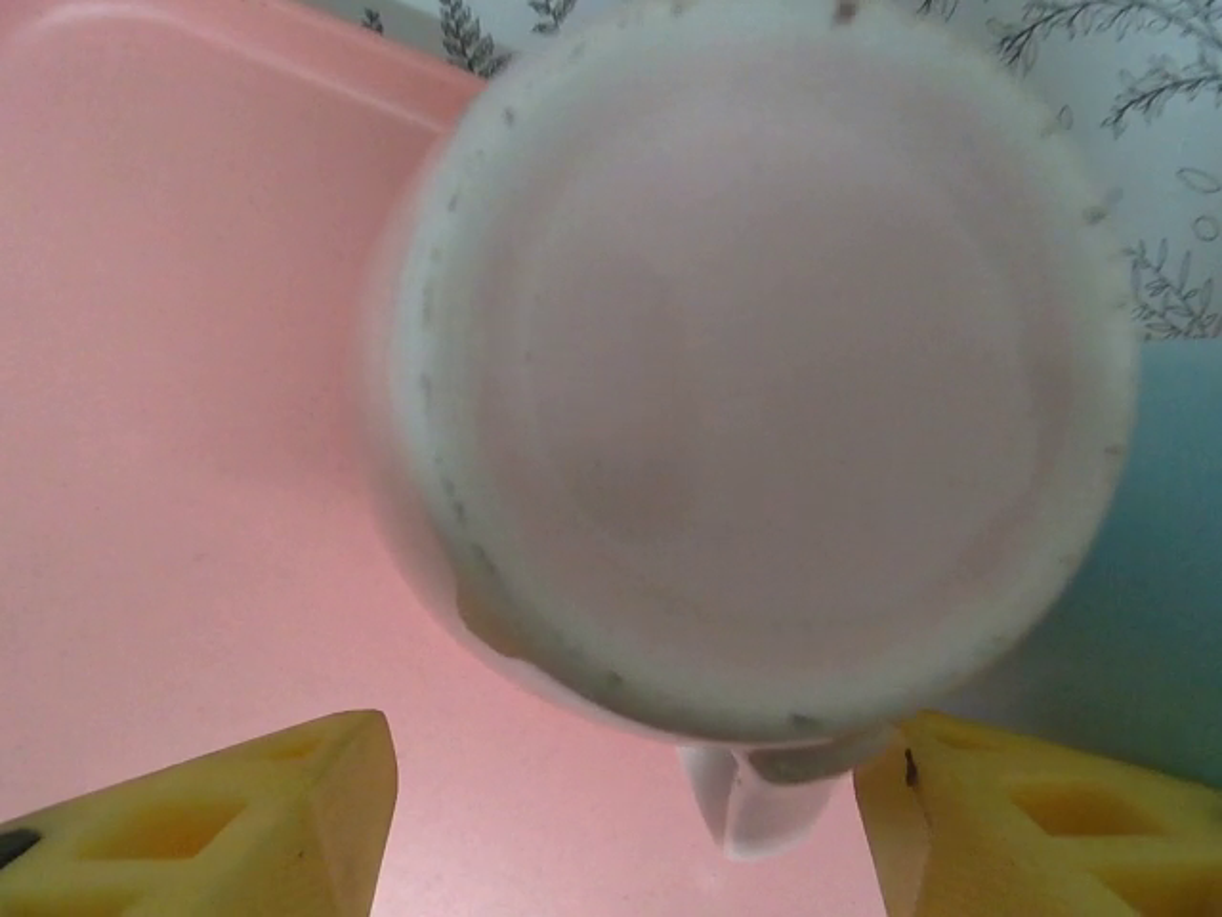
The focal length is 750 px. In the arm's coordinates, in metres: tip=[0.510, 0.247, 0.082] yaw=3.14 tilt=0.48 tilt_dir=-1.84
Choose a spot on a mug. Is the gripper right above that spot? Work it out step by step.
Mug: pixel (764, 365)
Going straight down, the gripper lands at: (582, 641)
Offset right in the picture: about 0.005 m
Offset up in the picture: about 0.041 m
Picture right, in the arm's axes = (cos(yaw), sin(yaw)) = (cos(3.14), sin(3.14)) = (-1.000, 0.002)
Picture up, in the arm's axes = (-sin(yaw), cos(yaw)) = (-0.002, -1.000)
Move = offset right * picture right + offset up * picture up = 0.005 * (-1.000, 0.002) + 0.041 * (-0.002, -1.000) = (-0.005, -0.041) m
Target = tip + move = (0.510, 0.247) + (-0.005, -0.041) = (0.505, 0.206) m
Length of the move = sqrt((-0.005)^2 + (-0.041)^2) = 0.041 m
Lined up (within 0.02 m)? 0.041 >= 0.02, so no
